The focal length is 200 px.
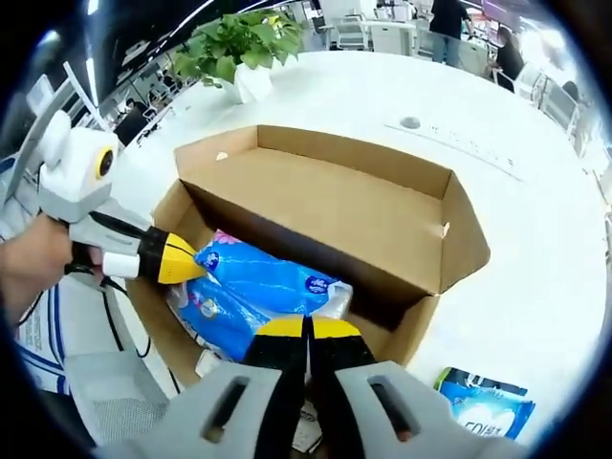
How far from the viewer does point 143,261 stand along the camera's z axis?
115 mm

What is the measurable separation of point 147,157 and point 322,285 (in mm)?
821

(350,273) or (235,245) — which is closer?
(350,273)

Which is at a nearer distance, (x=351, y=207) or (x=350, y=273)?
(x=350, y=273)

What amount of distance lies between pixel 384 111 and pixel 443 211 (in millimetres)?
264

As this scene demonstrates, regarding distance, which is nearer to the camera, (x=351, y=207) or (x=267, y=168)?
(x=351, y=207)

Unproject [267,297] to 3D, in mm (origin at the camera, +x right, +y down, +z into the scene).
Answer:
(-26, 47, 125)

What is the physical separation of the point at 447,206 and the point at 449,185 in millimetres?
30

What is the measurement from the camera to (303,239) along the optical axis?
13.9cm

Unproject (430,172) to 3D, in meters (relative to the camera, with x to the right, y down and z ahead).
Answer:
(0.140, -0.060, 0.191)

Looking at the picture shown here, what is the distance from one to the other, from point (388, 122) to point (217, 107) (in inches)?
22.62

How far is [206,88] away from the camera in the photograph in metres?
0.86

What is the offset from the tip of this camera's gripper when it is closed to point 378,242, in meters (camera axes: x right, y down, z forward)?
(0.038, -0.044, 0.004)

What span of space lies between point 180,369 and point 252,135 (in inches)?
12.95

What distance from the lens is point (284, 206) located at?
0.16 meters

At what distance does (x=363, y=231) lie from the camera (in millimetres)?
140

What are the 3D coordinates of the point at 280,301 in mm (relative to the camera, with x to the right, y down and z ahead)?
(-17, 49, 122)

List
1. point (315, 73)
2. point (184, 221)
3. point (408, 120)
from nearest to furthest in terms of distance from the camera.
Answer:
point (184, 221) → point (408, 120) → point (315, 73)

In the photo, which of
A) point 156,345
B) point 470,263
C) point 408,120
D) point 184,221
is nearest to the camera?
point 470,263

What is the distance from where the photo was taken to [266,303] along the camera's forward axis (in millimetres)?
123

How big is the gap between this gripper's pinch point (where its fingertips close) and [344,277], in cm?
3.1

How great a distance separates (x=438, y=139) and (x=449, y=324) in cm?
28.3

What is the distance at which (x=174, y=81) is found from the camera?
11.172 feet

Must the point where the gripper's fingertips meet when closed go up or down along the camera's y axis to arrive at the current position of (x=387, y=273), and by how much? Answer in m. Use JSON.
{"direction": "up", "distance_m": 0.028}

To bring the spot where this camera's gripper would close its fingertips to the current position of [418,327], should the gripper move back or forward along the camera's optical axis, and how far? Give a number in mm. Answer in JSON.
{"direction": "back", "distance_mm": 38}

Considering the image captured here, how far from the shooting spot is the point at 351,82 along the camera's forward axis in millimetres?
426

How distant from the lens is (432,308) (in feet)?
0.30
